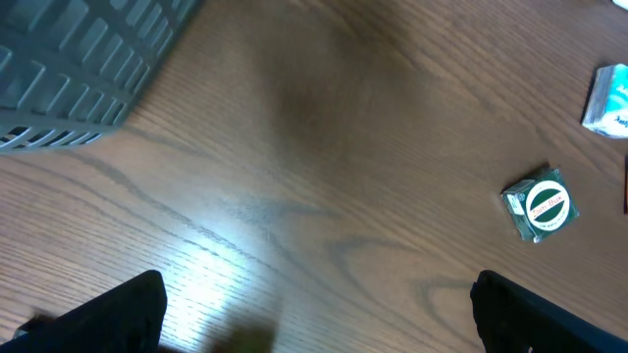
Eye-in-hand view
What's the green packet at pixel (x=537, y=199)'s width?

6.7 centimeters

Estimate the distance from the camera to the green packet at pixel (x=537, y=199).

35.0 centimeters

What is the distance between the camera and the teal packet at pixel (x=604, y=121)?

35.7 centimeters

